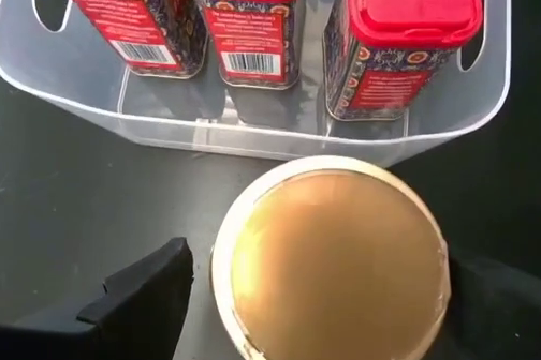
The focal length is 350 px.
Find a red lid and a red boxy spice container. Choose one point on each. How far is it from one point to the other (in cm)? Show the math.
Red lid: at (424, 24), depth ≈ 12.3 cm
Red boxy spice container: at (393, 38), depth ≈ 12.5 cm
Gap in the image plane ≈ 1.1 cm
Depth gap = 12.5 - 12.3 = 0.2 cm
Straight-line distance = sqrt(gap in the image plane^2 + depth gap^2) = sqrt(1.1^2 + 0.2^2) = 1.1 cm
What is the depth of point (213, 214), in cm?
20.2
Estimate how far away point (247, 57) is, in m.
0.175
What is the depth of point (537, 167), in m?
0.200
